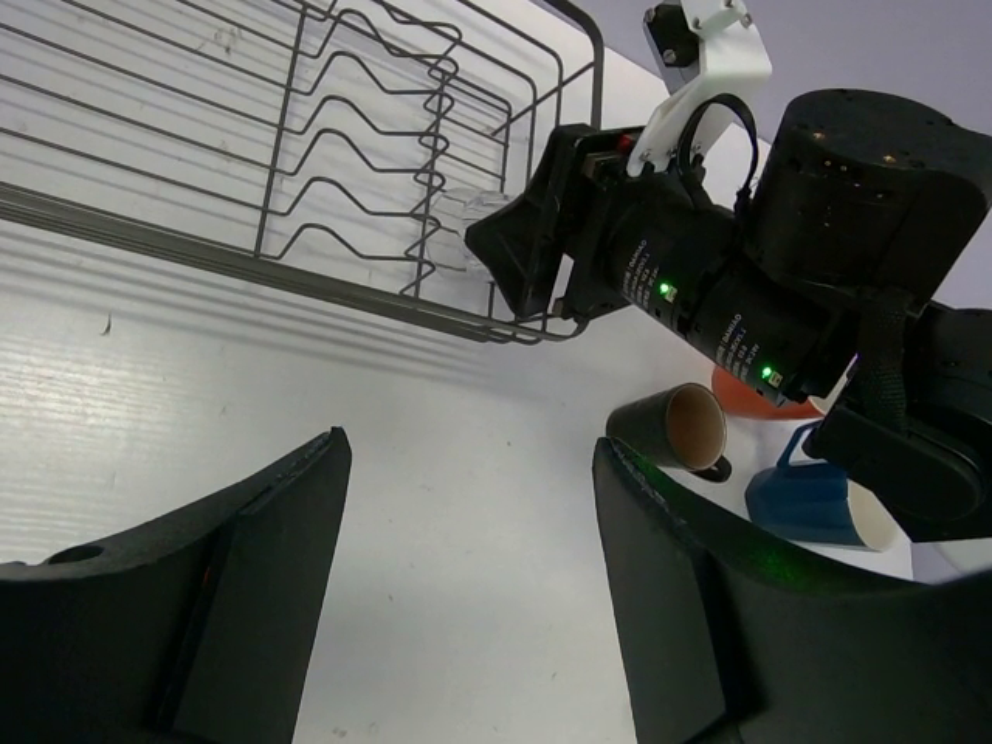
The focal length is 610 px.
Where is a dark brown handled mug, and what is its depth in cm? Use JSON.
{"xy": [684, 419], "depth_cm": 50.5}
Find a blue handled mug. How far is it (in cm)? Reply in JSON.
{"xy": [808, 502], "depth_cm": 53.7}
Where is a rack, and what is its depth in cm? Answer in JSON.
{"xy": [270, 143], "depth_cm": 41.8}
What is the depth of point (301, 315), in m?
0.409
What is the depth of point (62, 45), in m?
0.362
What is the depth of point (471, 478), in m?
0.454
